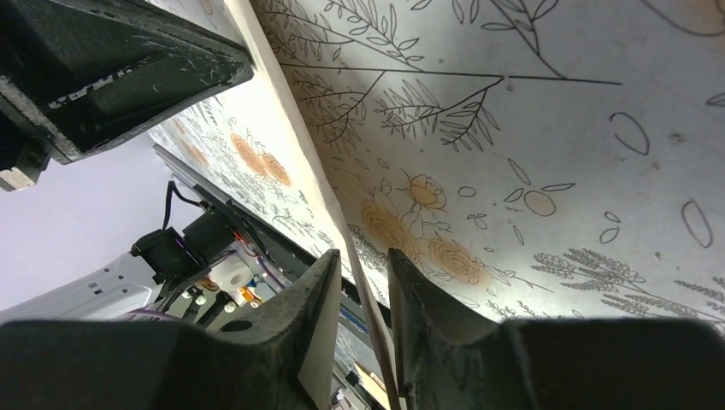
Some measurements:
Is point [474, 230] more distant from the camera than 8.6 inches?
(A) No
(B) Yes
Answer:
(A) No
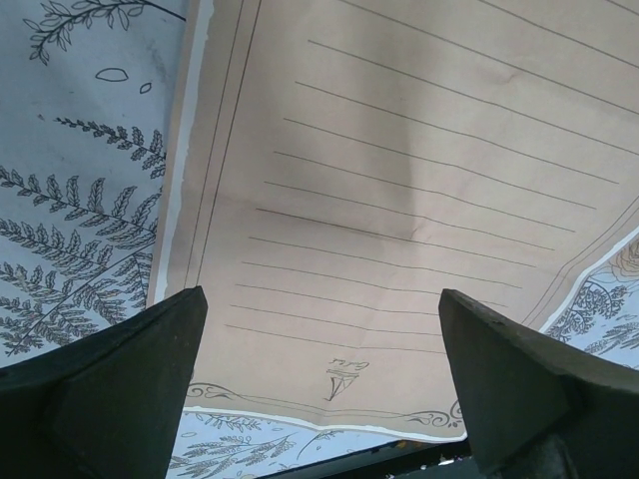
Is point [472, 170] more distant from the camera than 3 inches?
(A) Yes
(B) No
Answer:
(A) Yes
